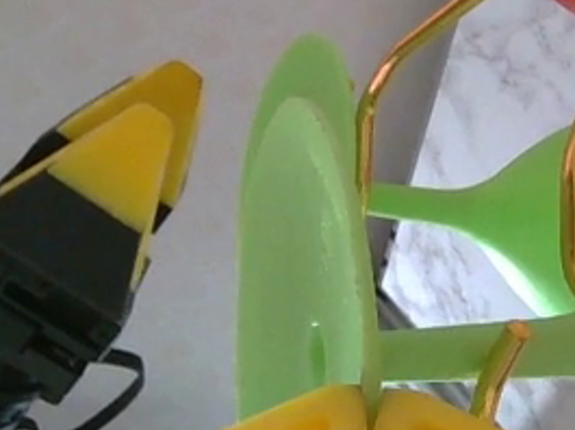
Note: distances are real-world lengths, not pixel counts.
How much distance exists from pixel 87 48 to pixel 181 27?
80 millimetres

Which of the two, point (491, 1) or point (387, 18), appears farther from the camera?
point (387, 18)

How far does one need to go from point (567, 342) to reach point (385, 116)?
72.9cm

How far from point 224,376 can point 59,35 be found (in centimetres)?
38.5

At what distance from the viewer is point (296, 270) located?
0.13 meters

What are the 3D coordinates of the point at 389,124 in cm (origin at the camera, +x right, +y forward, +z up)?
(10.2, 84.4, 9.0)

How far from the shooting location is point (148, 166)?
0.29 metres

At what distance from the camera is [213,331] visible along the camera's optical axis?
2.858ft

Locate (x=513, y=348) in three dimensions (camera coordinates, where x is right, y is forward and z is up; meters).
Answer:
(0.033, 0.124, -0.019)

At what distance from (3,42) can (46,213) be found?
0.46m

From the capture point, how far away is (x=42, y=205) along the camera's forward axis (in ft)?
0.93

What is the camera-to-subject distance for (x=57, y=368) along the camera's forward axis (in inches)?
12.35

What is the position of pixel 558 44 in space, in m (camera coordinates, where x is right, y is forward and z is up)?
(0.197, 0.596, 0.123)

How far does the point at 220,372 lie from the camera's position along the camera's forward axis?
895 mm

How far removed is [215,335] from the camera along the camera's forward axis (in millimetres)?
875

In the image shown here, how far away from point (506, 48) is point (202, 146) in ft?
0.95

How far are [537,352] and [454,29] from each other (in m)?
0.67

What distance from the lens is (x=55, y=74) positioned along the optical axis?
719mm

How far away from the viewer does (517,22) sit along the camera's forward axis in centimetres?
64.5
